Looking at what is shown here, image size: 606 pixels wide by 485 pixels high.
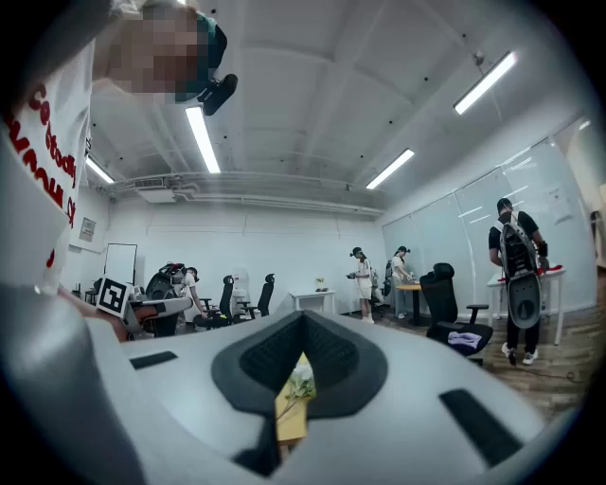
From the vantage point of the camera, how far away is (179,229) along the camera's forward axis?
8.781 ft

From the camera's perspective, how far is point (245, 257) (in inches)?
115.28

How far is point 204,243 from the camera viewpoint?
2758 millimetres

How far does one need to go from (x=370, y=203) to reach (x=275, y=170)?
9.254 feet

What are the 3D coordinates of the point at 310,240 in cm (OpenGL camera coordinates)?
(15.4, 0.8, -339.9)

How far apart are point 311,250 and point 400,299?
225.9 cm

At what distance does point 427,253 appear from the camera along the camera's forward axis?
2419 millimetres

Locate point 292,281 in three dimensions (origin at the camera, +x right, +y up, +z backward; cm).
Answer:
(-25.2, -90.8, -306.3)

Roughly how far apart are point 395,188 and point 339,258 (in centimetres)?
234.6

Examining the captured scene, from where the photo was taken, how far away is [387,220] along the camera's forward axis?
3534mm

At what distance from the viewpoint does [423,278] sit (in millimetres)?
1085

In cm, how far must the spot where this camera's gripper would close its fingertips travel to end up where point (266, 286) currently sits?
245.3

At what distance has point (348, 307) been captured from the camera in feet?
10.645

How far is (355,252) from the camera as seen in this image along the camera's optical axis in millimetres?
2773

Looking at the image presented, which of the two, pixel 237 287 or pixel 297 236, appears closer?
pixel 237 287

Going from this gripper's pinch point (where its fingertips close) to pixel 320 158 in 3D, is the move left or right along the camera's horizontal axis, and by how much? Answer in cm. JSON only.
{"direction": "right", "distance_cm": 39.5}

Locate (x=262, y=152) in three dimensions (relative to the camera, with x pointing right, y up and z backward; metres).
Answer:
(-0.867, 1.878, -2.699)

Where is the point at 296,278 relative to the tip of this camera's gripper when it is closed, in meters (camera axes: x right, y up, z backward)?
(-0.143, -0.801, -2.996)

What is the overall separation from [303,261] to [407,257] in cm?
245.6

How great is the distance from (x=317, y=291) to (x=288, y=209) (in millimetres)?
2014

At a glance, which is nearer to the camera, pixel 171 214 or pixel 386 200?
pixel 171 214

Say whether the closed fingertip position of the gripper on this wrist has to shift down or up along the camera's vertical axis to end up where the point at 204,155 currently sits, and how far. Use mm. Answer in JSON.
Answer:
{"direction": "up", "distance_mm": 1283}

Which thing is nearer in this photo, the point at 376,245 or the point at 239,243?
the point at 239,243

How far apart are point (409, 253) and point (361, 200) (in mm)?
1941

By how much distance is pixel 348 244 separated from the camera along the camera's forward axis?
3614 millimetres
